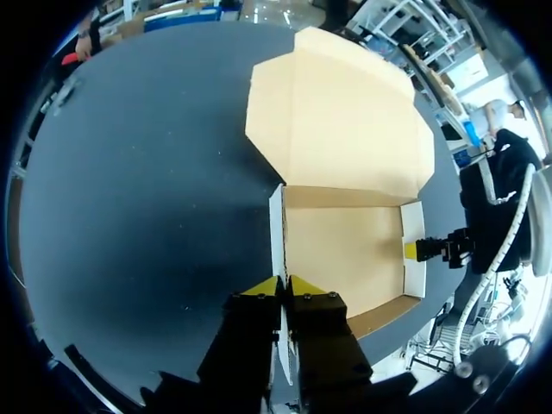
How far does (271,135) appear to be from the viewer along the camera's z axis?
0.425ft

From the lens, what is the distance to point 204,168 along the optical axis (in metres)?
0.17

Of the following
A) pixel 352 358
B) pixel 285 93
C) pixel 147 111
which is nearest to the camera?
pixel 352 358

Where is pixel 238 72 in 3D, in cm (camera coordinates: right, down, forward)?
(-6.6, -20.2, 19.8)

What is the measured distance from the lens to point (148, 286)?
13.0 cm

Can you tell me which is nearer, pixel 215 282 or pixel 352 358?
pixel 352 358

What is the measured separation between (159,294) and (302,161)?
0.18m

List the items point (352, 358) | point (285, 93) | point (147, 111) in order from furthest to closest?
point (147, 111) > point (285, 93) > point (352, 358)

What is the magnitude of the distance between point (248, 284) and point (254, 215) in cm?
6.7

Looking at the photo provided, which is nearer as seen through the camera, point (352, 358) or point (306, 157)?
point (352, 358)

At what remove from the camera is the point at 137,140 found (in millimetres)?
145

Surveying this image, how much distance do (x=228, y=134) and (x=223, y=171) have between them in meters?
0.04

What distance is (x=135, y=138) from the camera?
0.14 m

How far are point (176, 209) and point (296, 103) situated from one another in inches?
5.64

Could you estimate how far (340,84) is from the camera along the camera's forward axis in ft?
0.45

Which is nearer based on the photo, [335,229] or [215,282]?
[215,282]

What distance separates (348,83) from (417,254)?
0.22 meters

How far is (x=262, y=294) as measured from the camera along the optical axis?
3.37 inches

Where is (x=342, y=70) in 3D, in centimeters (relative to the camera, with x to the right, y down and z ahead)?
(6.0, -14.5, 13.5)

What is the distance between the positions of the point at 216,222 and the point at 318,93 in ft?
0.49

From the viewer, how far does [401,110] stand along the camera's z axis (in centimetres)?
16.8

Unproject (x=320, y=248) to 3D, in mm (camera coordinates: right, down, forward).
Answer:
(39, 38, 190)

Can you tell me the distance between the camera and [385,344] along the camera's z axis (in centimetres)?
20.2
